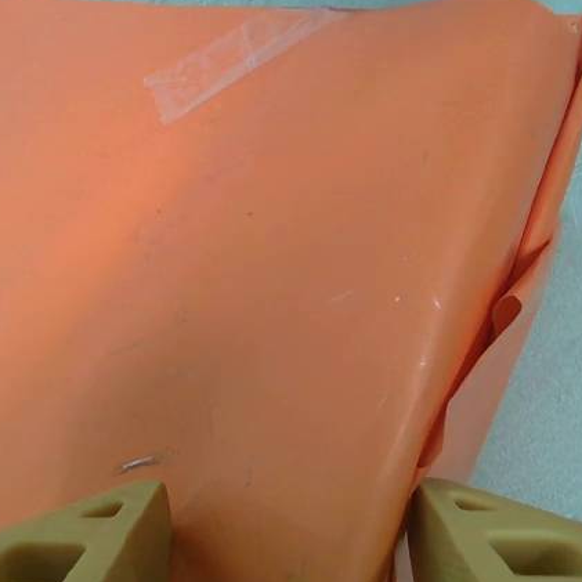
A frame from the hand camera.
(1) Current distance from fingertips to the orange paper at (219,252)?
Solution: The gap is 2 in.
